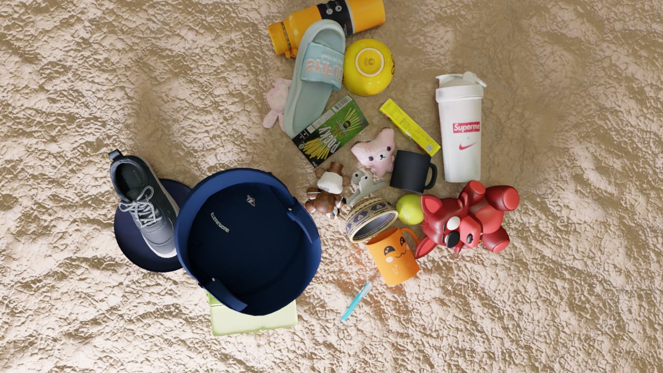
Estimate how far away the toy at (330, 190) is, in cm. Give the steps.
Opposite edges: (336, 161), (321, 214)
Real span parallel to the image plane: about 11.3 cm
Apparent span = sqrt((336 - 321)^2 + (214 - 161)^2) = 55 px
Focal length: about 480 px
Depth = focal length * real span / apparent span = 480 * 11.3 / 55 = 98.6 cm
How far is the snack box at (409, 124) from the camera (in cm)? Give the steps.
Opposite edges: (383, 103), (435, 153)
Real span parallel to the image plane: about 15.1 cm
Apparent span = sqrt((435 - 383)^2 + (153 - 103)^2) = 72 px
Depth = focal length * real span / apparent span = 480 * 15.1 / 72 = 100.7 cm
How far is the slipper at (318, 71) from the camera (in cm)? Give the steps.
Opposite edges: (320, 19), (293, 138)
Real span parallel to the image plane: about 24.1 cm
Apparent span = sqrt((320 - 293)^2 + (138 - 19)^2) = 122 px
Depth = focal length * real span / apparent span = 480 * 24.1 / 122 = 94.8 cm
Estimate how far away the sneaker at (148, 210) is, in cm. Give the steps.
Opposite edges: (108, 154), (176, 251)
Real span parallel to the image plane: about 23.5 cm
Apparent span = sqrt((176 - 108)^2 + (251 - 154)^2) = 118 px
Depth = focal length * real span / apparent span = 480 * 23.5 / 118 = 95.6 cm
